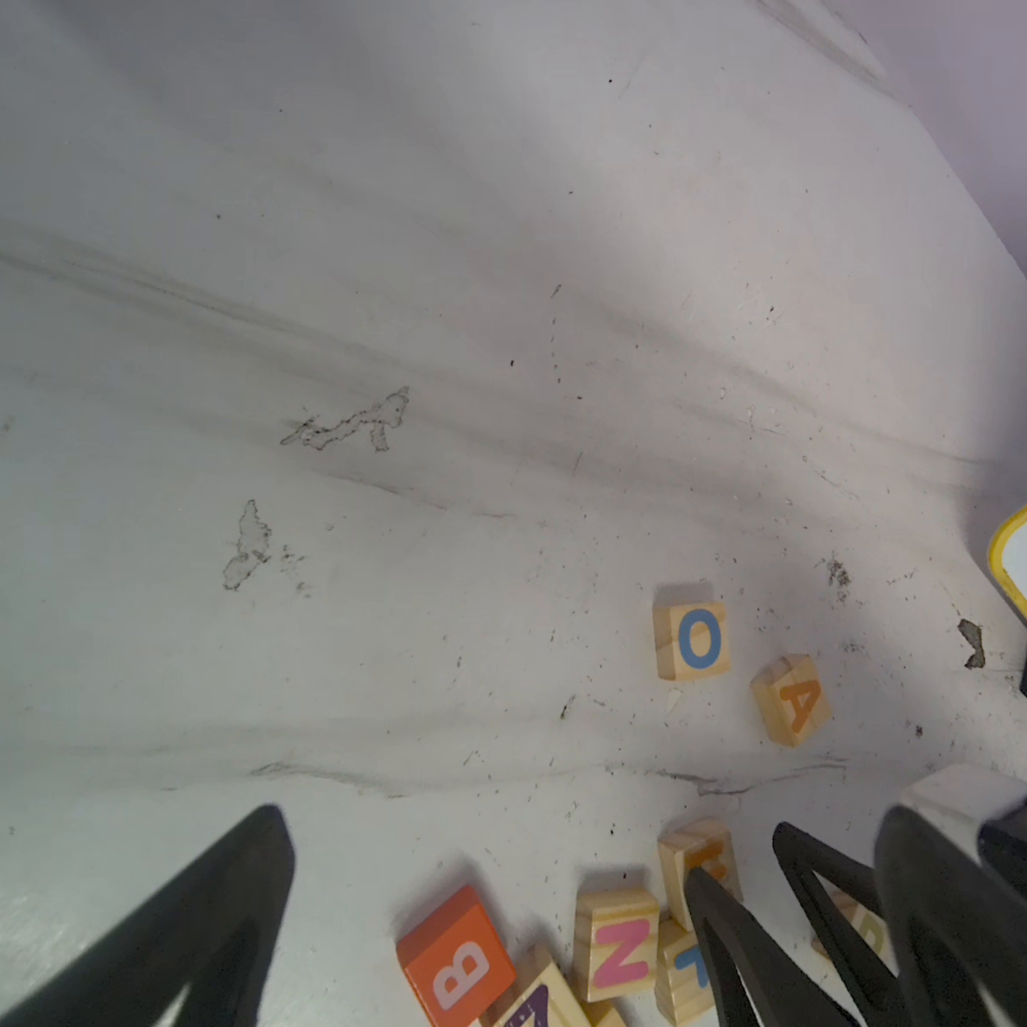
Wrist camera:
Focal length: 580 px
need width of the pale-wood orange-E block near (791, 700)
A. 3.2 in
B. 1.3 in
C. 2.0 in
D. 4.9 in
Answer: B
